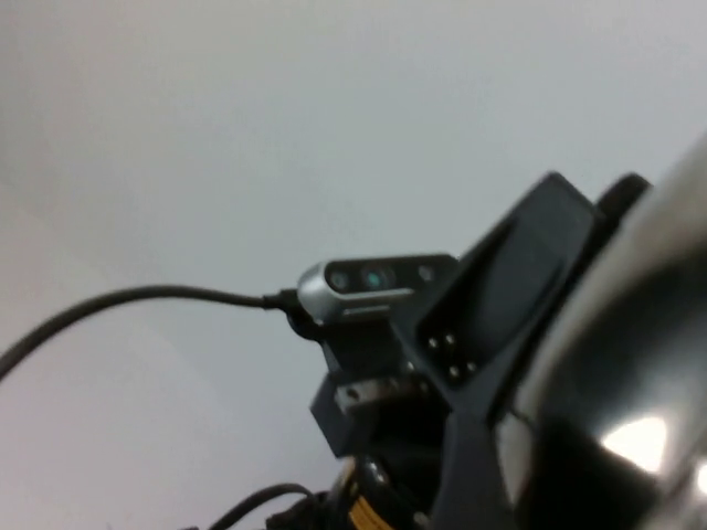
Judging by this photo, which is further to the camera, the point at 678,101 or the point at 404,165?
the point at 404,165

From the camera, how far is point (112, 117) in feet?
2.166

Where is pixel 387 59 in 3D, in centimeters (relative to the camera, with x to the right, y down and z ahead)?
(2.9, -18.0, 55.0)

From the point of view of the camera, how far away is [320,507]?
0.250m

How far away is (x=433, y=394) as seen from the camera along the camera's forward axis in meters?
0.199

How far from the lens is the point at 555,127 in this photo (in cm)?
51.5

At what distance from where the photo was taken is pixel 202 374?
71.2 centimetres

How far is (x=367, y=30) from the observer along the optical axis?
0.545 metres

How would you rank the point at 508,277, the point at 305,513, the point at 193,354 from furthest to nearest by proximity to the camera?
the point at 193,354 → the point at 305,513 → the point at 508,277

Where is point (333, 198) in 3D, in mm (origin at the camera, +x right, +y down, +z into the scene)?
(-17, -75, 612)

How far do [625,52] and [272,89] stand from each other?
28.7cm

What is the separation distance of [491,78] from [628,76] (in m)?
0.098

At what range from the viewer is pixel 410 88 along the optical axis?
1.821 ft

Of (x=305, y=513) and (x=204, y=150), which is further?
(x=204, y=150)

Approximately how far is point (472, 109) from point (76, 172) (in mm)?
414

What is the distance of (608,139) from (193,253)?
405 mm

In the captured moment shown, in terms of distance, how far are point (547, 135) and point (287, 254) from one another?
10.31 inches

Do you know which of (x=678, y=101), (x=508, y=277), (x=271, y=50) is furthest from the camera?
(x=271, y=50)

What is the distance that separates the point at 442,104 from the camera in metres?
0.551

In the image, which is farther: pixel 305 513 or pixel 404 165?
pixel 404 165

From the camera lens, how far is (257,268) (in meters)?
0.665

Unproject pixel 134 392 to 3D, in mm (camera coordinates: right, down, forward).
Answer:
(-223, 116, 691)

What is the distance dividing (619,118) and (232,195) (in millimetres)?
348
